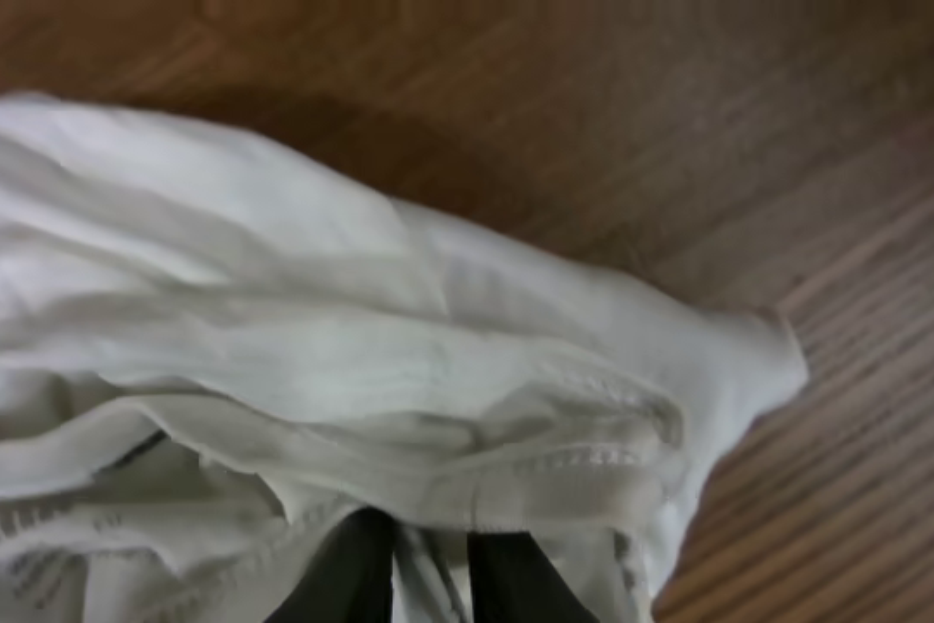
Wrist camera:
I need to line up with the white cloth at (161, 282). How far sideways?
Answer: left 5.9 cm
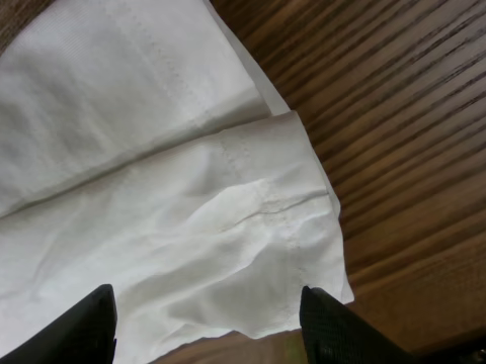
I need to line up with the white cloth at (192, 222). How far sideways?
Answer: left 1.1 cm
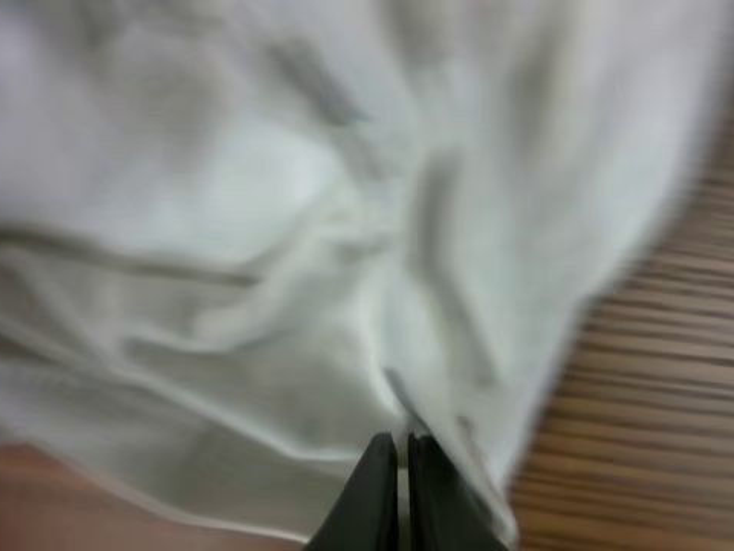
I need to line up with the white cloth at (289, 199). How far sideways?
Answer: left 3.1 cm
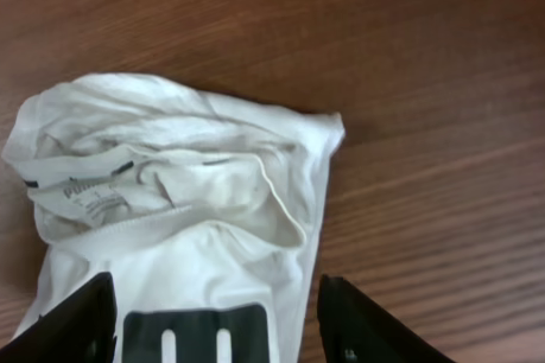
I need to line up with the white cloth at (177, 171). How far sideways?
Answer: left 2.8 cm
